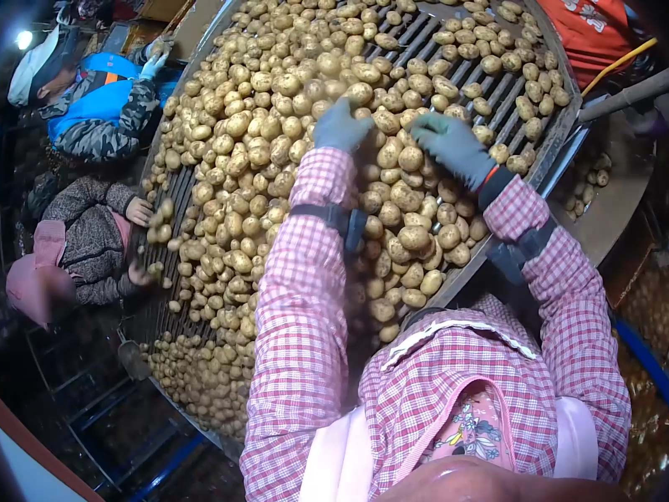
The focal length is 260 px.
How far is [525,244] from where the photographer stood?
273 millimetres

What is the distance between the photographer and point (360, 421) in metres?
0.22

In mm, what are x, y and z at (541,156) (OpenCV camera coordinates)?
(434, -208, 383)

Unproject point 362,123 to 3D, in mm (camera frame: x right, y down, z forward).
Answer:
(48, -219, 400)

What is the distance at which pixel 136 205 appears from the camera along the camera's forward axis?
2.458 feet

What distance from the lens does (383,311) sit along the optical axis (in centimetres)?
51.1

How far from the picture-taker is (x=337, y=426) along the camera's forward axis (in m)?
0.20

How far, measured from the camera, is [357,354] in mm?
576

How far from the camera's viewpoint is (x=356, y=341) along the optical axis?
1.865 feet

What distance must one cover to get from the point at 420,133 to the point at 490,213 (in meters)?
0.15

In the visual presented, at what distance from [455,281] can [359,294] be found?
0.20 metres

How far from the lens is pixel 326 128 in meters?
0.40

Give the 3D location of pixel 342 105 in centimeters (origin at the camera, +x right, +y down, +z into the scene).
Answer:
(1.5, -26.4, 41.1)

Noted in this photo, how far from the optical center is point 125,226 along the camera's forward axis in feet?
2.71

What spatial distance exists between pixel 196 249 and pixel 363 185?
50.6cm

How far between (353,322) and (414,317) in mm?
135
